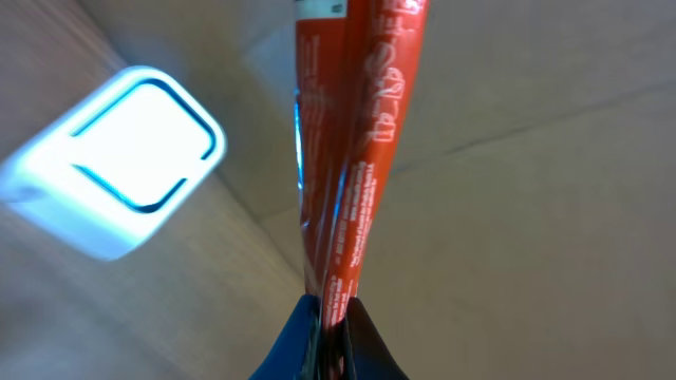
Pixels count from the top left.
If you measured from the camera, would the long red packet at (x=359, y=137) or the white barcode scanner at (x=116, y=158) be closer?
The long red packet.
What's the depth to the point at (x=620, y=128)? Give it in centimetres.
20.5 centimetres.
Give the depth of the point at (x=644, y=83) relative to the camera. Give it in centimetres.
19.0 centimetres.
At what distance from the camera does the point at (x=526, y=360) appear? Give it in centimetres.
34.9 centimetres.
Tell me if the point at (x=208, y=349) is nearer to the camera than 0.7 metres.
Yes.
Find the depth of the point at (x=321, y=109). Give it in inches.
3.1 inches.
